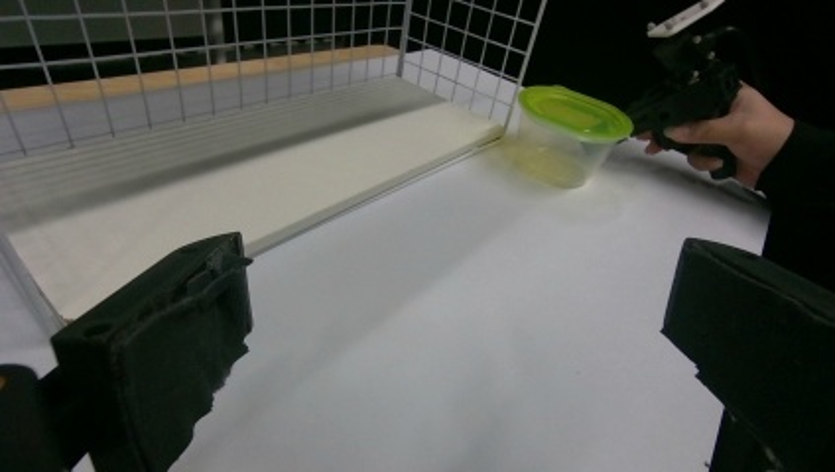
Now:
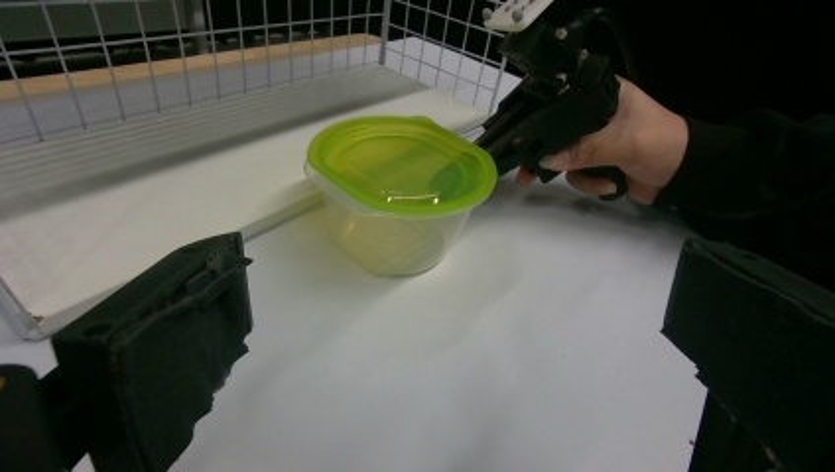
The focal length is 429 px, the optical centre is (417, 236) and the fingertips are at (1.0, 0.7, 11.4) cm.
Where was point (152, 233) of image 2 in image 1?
[178, 239]
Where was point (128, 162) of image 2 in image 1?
[155, 169]
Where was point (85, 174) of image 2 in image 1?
[114, 180]
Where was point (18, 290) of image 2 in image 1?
[50, 293]
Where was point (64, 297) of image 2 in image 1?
[92, 301]
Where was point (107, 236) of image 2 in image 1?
[134, 242]
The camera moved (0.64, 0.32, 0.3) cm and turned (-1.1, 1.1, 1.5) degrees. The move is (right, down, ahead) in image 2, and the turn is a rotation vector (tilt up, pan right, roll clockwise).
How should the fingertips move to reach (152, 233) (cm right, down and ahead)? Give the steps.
Match in image 1: (178, 239)
Lens distortion: small
With the camera's turn undone = (178, 239) rotated by (1.1, -1.1, -1.5) degrees = (167, 237)
Shift in x = 167 - 152 = 15 px
Pixels from centre = 167 - 417 = -250 px
Depth = (focal length * move right - pixels from centre * move ahead) / shift = (429 * 0.64 - (-250) * 0.3) / 15 = (274.56 - (-75)) / 15 = 349.56 / 15 = 23.3 cm
Right of the camera = (x - centre x) * depth / focal length = (152 - 417) * 23.3 / 429 = -14.4 cm
Down from the camera = (y - centre y) * depth / focal length = (233 - 236) * 23.3 / 429 = -0.2 cm
Offset = (right, down, depth) - fingertips = (-14.4, -0.2, 23.3) - (1.0, 0.7, 11.4) = (-15.4, -0.9, 11.9) cm
Between the fingers? no
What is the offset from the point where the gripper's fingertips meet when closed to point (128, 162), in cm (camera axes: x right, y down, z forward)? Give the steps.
Match in image 1: (155, 169)
Lens distortion: small
With the camera's turn undone = (155, 169) rotated by (1.1, -1.1, -1.5) degrees = (141, 167)
Shift in x = 141 - 128 = 13 px
Pixels from centre = 141 - 417 = -276 px
Depth = (focal length * move right - pixels from centre * move ahead) / shift = (429 * 0.64 - (-276) * 0.3) / 13 = (274.56 - (-82.8)) / 13 = 357.36 / 13 = 27.5 cm
Right of the camera: about -18.7 cm
Down from the camera: about -4.8 cm
Offset = (right, down, depth) - fingertips = (-18.7, -4.8, 27.5) - (1.0, 0.7, 11.4) = (-19.7, -5.5, 16.1) cm
Between the fingers? no
